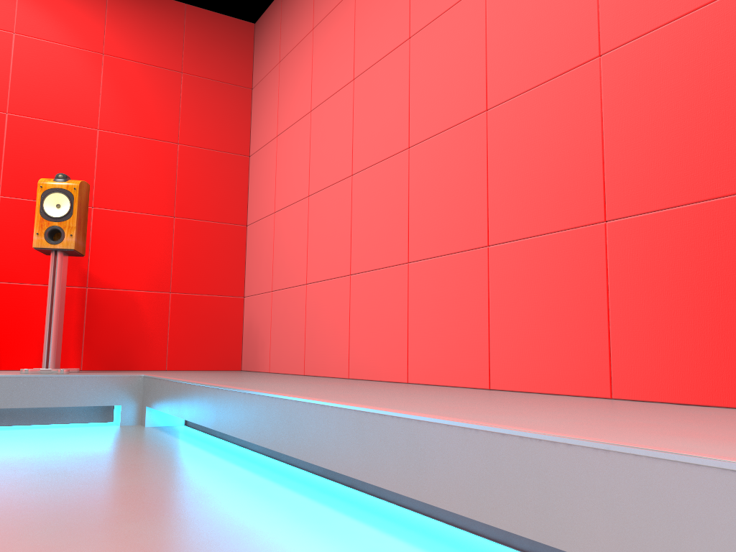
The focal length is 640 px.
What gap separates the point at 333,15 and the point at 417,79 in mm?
1048

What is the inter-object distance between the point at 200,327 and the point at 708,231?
130 inches

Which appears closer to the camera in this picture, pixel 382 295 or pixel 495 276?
pixel 495 276

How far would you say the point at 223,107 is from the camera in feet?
14.6

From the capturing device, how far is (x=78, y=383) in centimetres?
309

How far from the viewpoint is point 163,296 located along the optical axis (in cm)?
410

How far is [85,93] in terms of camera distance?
399 centimetres

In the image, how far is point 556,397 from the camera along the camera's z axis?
1801 millimetres

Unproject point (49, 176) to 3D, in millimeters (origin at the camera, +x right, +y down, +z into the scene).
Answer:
(-1914, -599, 3835)

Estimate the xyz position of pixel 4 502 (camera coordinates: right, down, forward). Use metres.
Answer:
(-0.87, 0.54, 1.53)

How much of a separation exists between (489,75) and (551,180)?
0.54m

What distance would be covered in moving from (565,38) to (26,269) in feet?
10.5

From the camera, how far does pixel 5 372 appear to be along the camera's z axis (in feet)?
10.8

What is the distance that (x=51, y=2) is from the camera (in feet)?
12.9

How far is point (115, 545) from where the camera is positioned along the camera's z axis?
1.20m

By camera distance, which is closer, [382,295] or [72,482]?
[72,482]

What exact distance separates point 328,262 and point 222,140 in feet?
5.31

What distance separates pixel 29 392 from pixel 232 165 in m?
2.07

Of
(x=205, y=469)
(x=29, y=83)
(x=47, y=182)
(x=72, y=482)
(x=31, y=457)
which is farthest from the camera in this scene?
(x=29, y=83)

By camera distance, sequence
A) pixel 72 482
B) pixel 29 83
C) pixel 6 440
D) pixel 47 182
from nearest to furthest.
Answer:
pixel 72 482
pixel 6 440
pixel 47 182
pixel 29 83

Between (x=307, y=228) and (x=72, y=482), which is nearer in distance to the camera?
(x=72, y=482)

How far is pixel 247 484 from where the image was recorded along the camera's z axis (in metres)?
1.78

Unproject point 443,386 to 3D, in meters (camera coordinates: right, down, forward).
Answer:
(0.28, 0.42, 2.42)
